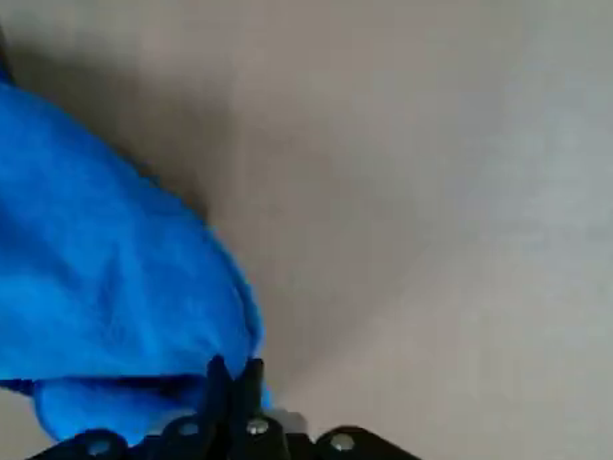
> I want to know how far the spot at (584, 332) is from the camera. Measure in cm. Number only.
22.4
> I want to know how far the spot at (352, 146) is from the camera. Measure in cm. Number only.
20.0
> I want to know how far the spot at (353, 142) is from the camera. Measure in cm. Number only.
19.9
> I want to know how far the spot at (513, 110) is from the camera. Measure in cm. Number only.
19.4
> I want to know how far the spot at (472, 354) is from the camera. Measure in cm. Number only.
22.9
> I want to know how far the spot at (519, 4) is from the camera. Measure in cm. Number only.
18.2
